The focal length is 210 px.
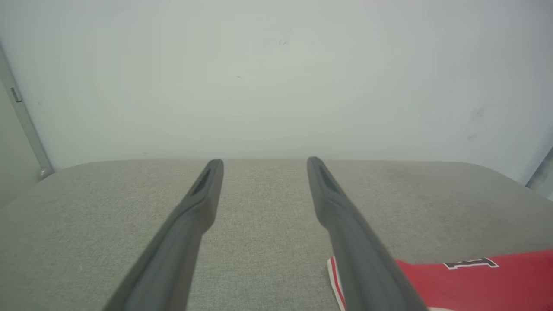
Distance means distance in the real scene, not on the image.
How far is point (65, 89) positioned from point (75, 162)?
0.725ft

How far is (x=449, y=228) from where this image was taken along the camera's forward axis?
1.066 ft

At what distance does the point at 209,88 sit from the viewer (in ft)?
1.860

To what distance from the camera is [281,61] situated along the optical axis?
1.836ft

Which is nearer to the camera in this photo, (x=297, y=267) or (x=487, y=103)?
(x=297, y=267)

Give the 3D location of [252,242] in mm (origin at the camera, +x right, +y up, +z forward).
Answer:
(-30, -123, 276)

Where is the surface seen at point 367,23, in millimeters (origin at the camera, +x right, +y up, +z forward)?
(238, 328, 546)

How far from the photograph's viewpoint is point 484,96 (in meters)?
0.696

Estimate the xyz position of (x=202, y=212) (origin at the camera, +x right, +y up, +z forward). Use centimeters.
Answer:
(-2.7, -2.3, 7.7)

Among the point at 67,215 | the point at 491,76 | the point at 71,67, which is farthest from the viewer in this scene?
the point at 491,76

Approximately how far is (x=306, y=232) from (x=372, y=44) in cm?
53.4

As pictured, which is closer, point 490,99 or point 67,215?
point 67,215

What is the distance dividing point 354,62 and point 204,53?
1.310ft

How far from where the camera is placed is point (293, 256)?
26.4cm

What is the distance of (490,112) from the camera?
72.6cm

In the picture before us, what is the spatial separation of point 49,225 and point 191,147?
37.9 centimetres

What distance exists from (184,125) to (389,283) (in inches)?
24.69

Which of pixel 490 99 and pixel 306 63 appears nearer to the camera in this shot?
pixel 306 63

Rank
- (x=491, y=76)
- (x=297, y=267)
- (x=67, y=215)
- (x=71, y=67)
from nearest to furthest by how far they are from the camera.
(x=297, y=267) < (x=67, y=215) < (x=71, y=67) < (x=491, y=76)

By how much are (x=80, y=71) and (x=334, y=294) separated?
2.324 feet

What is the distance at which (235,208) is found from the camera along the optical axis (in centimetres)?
33.0

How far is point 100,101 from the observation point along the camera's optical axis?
1.789 feet

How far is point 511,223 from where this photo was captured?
0.350 m
